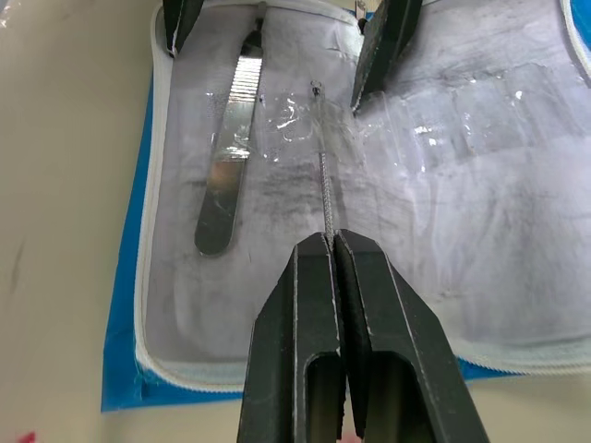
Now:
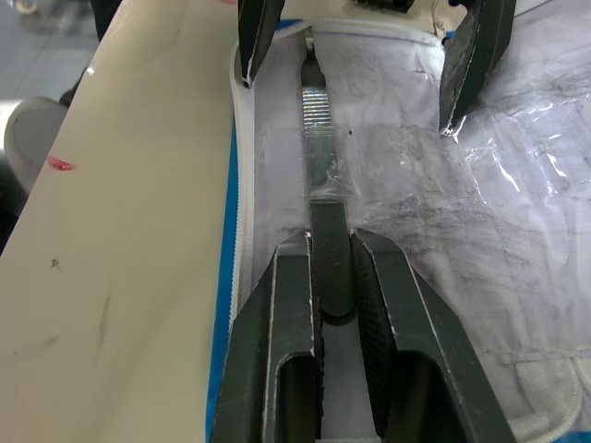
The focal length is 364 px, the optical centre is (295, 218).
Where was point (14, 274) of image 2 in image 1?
out of view
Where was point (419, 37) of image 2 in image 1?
[339, 15]
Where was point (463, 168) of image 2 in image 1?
[355, 142]
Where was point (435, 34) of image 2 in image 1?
[354, 13]
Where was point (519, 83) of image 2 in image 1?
[416, 70]
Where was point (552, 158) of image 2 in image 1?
[429, 139]
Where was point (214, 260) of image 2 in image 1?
[123, 213]
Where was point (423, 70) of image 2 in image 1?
[338, 48]
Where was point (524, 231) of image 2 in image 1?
[399, 200]
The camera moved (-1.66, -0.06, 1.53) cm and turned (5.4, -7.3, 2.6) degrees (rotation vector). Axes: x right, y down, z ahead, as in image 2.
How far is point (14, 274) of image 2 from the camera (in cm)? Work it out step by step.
Same point in image 1: out of view, so can't triangulate
Depth ≈ 10.5 cm
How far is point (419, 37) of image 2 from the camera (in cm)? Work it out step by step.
Same point in image 1: (339, 15)
Lens distortion: small
With the camera's turn undone = (339, 15) rotated by (-5.4, 7.3, -2.6) degrees = (375, 51)
Parallax in x = 375 - 419 = -44 px
Pixels from centre = 375 - 295 = 80 px
Depth = (focal length × move right - pixels from centre × move ahead) / parallax = (364 × (-1.66) - 80 × 1.53) / (-44) = (-604.24 - 122.4) / (-44) = -726.64 / (-44) = 16.5 cm
